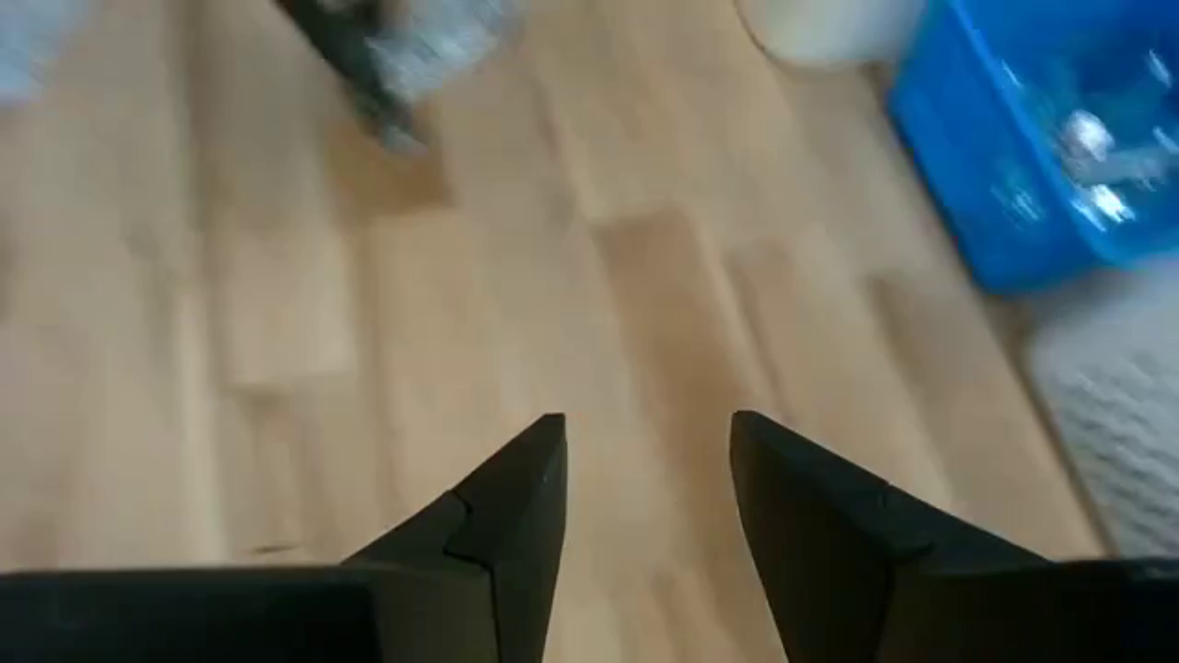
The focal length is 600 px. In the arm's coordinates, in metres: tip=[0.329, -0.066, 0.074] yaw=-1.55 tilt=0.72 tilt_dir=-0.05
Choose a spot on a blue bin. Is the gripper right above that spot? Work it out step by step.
Blue bin: at (1028, 240)
Going straight down, the gripper lands at: (618, 482)
Error right in the image: about 0.130 m
Error up in the image: about 0.074 m
Image right, in the arm's axes = (cos(yaw), sin(yaw)) = (cos(-1.55), sin(-1.55)) = (0.021, -1.000)
Image up, in the arm's axes = (-sin(yaw), cos(yaw)) = (1.000, 0.021)
Move = error right * image right + error up * image up = 0.130 * (0.021, -1.000) + 0.074 * (1.000, 0.021) = (0.077, -0.128) m
Goal = tip + move = (0.329, -0.066) + (0.077, -0.128) = (0.406, -0.194) m
Length of the move = sqrt(0.077^2 + (-0.128)^2) = 0.149 m
Lined up (within 0.02 m)? 0.149 >= 0.02, so no
